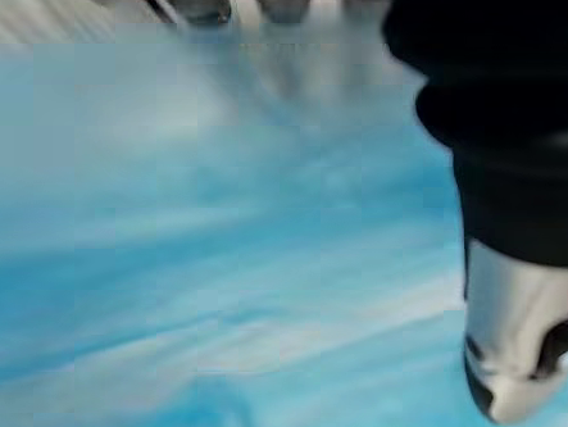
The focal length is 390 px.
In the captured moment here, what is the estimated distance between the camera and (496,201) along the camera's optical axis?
0.212 feet

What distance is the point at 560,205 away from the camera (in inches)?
2.30

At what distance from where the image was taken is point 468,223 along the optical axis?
7.4 cm

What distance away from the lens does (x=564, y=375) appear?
0.085m

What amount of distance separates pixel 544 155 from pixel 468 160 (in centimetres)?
1.1

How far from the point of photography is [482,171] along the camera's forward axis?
0.061 metres

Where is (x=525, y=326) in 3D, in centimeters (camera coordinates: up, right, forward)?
(-2.6, 5.5, 8.4)

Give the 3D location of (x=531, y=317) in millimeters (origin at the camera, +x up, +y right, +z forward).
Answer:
(-23, 56, 82)

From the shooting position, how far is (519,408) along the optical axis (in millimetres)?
93

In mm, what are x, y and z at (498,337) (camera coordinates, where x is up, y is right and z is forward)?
(-30, 51, 88)

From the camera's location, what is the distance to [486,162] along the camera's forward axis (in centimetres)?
5.8

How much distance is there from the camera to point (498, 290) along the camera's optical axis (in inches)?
3.23

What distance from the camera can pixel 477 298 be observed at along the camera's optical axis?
8.7cm
